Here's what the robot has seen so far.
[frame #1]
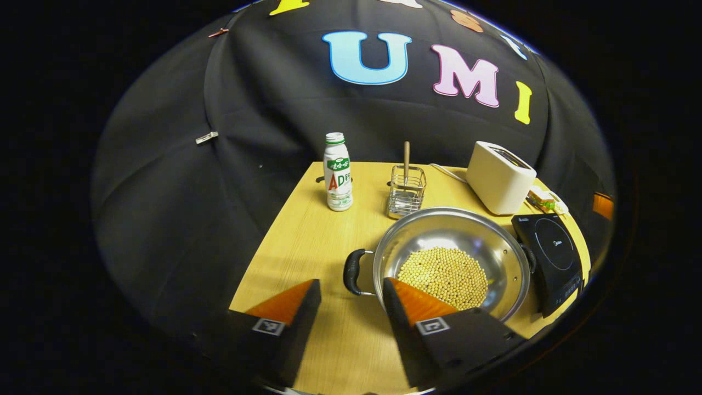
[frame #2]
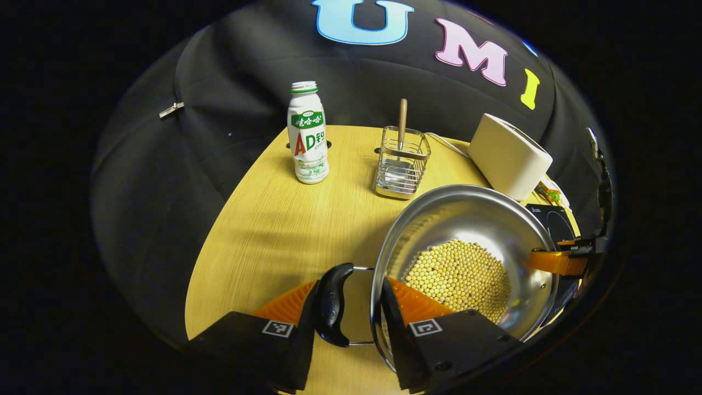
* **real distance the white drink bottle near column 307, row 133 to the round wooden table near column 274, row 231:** 17.4 cm
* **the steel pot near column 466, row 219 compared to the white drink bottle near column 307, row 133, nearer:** The steel pot
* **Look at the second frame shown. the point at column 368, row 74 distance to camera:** 40.2 cm
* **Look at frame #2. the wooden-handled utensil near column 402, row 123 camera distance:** 27.4 cm
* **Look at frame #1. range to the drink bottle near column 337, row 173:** 37.8 cm
